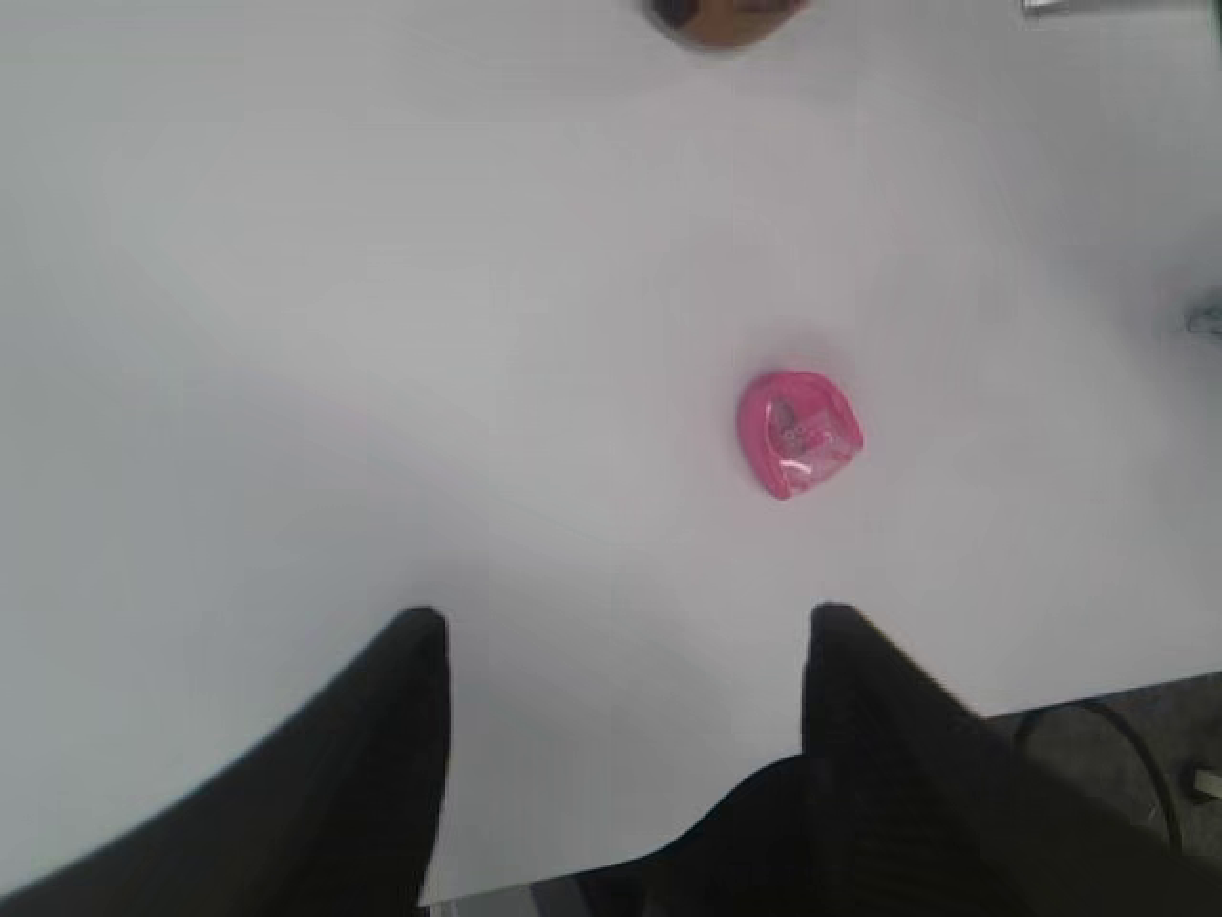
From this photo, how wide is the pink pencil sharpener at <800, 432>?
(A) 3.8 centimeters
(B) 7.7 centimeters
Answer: (A)
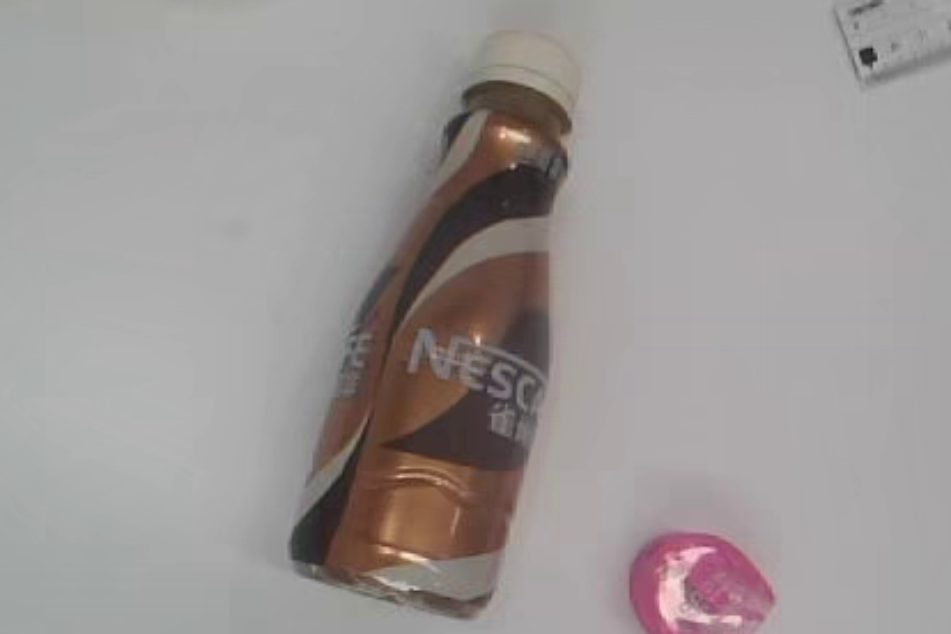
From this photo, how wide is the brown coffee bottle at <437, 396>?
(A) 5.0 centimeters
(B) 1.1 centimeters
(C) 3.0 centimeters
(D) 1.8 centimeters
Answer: (A)
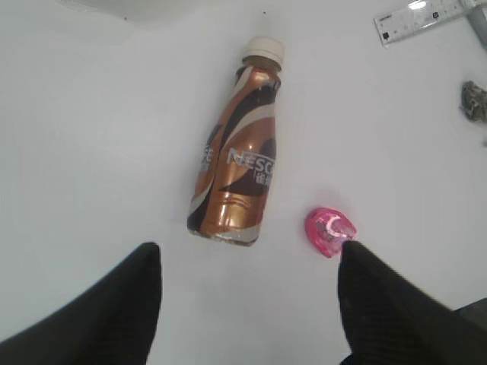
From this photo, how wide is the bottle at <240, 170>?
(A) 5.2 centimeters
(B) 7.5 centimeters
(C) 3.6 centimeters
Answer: (A)
